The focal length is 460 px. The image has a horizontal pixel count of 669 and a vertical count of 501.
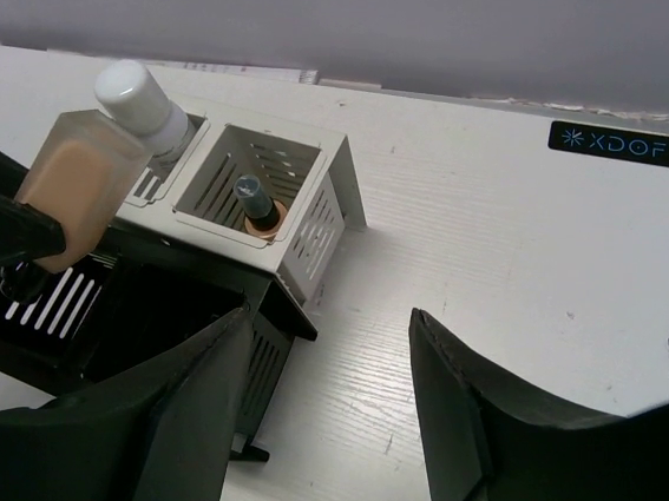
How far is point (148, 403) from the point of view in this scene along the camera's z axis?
0.077 meters

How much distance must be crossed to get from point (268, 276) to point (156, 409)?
198mm

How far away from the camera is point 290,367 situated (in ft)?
1.244

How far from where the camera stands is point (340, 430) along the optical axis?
351 mm

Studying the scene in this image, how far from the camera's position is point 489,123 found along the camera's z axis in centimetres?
44.8

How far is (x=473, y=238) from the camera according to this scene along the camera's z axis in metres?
0.400

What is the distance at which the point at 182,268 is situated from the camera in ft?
0.937

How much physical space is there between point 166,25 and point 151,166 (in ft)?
0.964

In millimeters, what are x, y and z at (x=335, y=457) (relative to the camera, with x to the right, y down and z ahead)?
(1, 157, 343)

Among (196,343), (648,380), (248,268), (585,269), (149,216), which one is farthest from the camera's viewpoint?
(585,269)

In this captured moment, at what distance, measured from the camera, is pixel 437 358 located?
0.341 ft

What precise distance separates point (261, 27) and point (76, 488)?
20.44 inches

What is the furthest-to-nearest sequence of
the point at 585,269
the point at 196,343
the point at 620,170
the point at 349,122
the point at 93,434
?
1. the point at 349,122
2. the point at 620,170
3. the point at 585,269
4. the point at 196,343
5. the point at 93,434

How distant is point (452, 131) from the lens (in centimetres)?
45.1

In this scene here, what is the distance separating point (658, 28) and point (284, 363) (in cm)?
40.5

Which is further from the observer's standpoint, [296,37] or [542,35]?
[296,37]

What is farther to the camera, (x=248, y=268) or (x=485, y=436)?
(x=248, y=268)

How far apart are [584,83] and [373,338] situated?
315 millimetres

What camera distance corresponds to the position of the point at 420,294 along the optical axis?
0.387 m

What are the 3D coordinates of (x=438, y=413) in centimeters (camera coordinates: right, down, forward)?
(2.3, 3.7, 10.2)

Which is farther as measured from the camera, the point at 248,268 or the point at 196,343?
the point at 248,268

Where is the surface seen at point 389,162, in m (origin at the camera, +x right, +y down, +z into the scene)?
(0.054, -0.085, 0.448)

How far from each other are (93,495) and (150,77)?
27.7 cm
